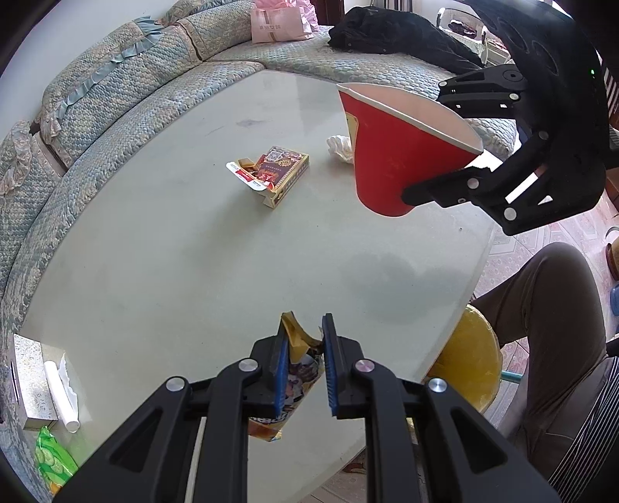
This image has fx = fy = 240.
1. The surface at (165,299) — depth?
1: 25.4 cm
2: 51.1 cm
1: 25.4 cm
2. The surface at (433,169) or the surface at (470,409), farther from camera?
1: the surface at (470,409)
2: the surface at (433,169)
2: the surface at (433,169)
3. What is the direct line distance between the surface at (440,367) and the surface at (433,169)?
1: 58.5 cm
2: 34.4 cm
3: 20.2 cm
1: 58.5 cm
4. camera to the surface at (122,284) distance pls
1: 74.5 cm
2: 123.8 cm
3: 27.0 cm
4: 44.9 cm
3: 27.0 cm
